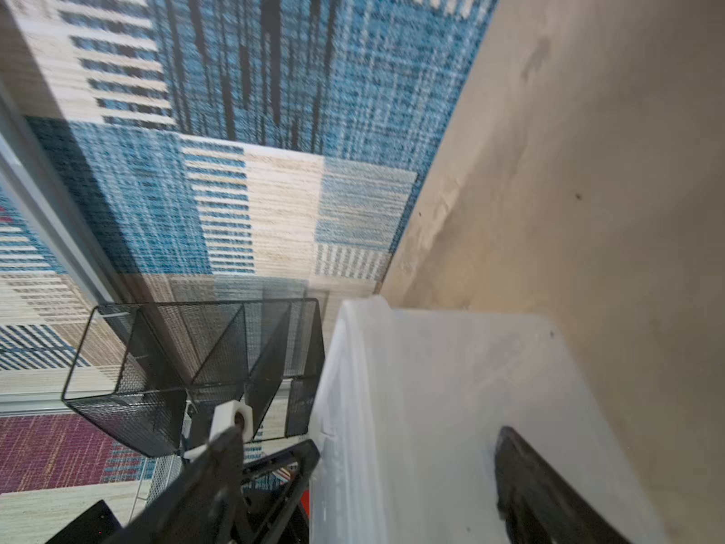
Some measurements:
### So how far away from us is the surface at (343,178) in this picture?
~381 mm

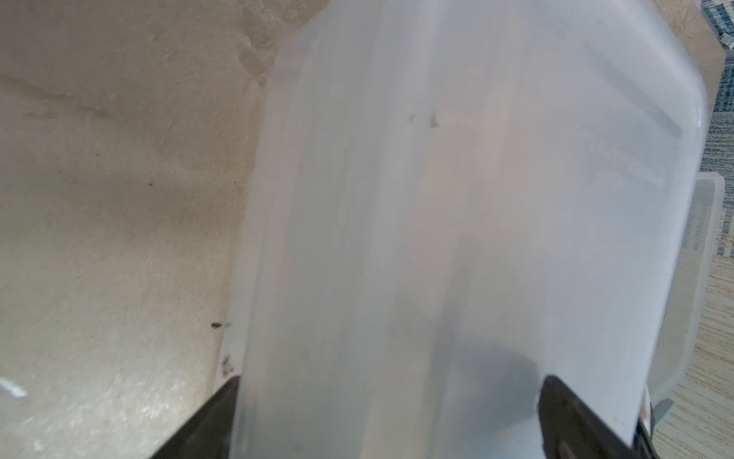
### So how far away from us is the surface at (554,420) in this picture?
~88 mm

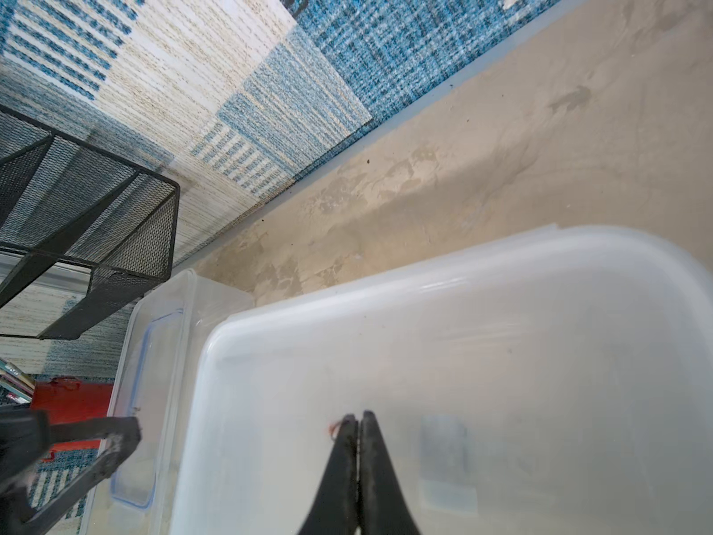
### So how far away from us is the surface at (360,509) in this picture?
~68 mm

